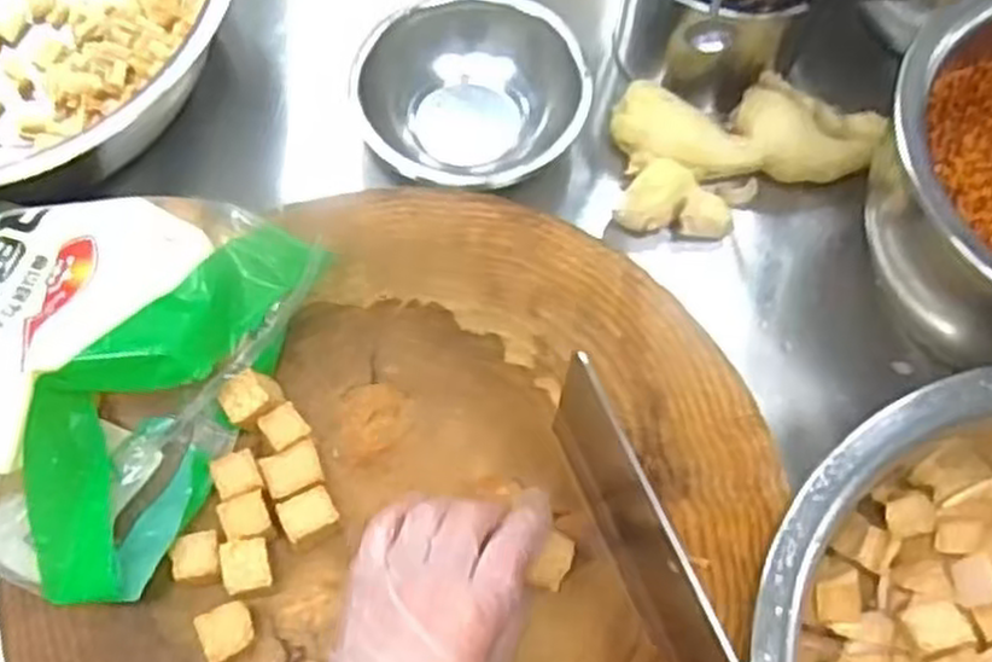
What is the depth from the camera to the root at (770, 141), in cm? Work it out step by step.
Edge pixels: (611, 139), (887, 122)
Actual span parallel to the image plane ≈ 19.4 cm
Span in the image = √((887 - 611)² + (139 - 122)²) = 277 px
Focal length ≈ 910 px
Depth = focal length × actual span / span in the image = 910 × 19.4 / 277 = 63.7 cm
